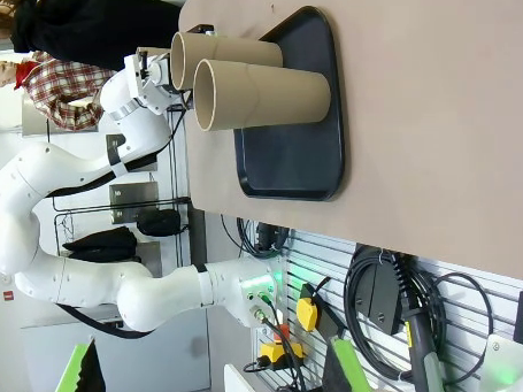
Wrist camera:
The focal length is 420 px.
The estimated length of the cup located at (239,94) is 17.2 cm.
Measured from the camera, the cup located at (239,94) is 44.3 cm away.
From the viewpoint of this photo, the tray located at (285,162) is 63.0 cm away.
